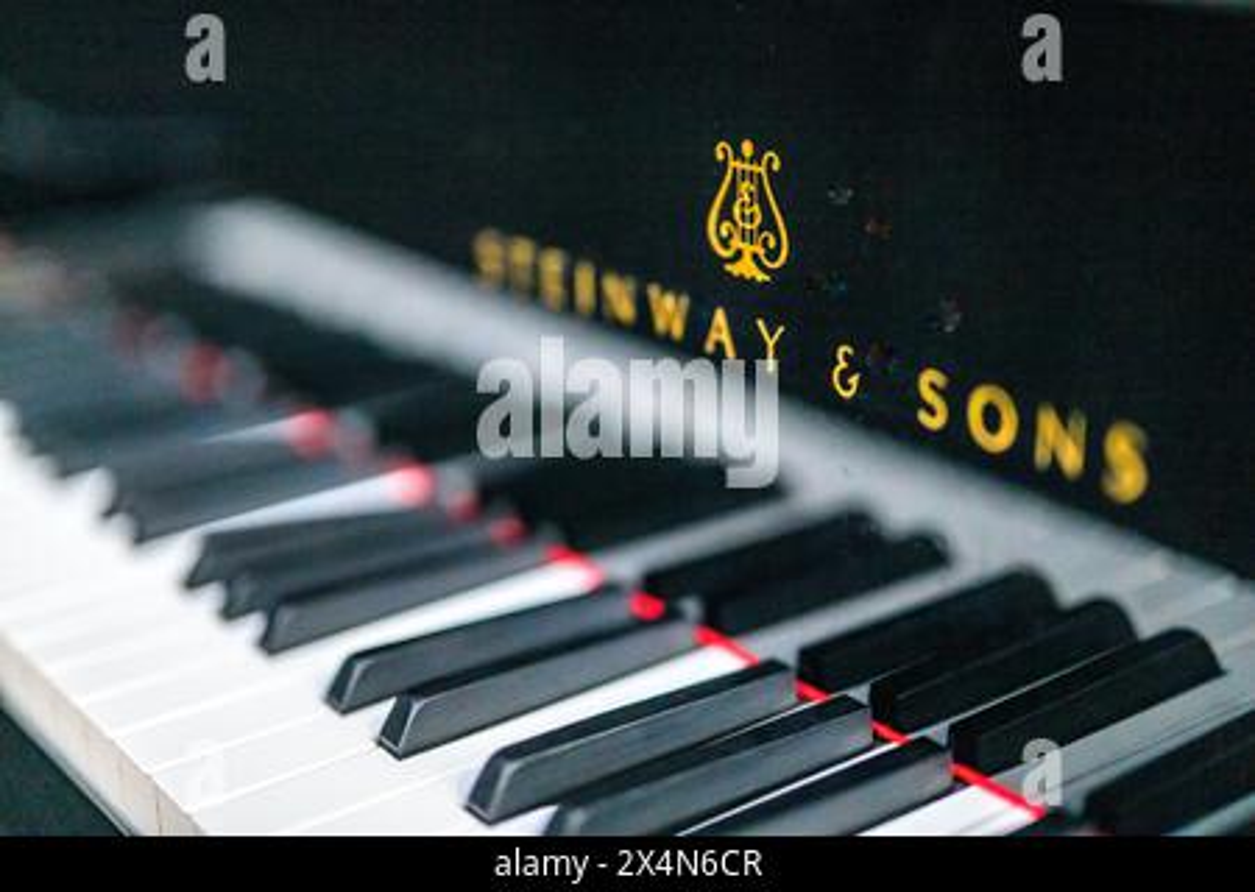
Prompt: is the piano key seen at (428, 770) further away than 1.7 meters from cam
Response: no

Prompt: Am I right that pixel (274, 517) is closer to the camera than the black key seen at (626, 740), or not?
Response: no

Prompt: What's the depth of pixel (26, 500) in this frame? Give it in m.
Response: Pixel (26, 500) sits 0.932 meters from the camera.

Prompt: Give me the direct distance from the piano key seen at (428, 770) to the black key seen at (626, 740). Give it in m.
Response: The Euclidean distance from the piano key seen at (428, 770) to the black key seen at (626, 740) measures 0.051 meters.

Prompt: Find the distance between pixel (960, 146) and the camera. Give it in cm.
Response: Pixel (960, 146) appears at a camera distance of 70.6 centimeters.

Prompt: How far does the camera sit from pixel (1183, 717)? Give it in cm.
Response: Relative to the camera, pixel (1183, 717) sits at a depth of 71.4 centimeters.

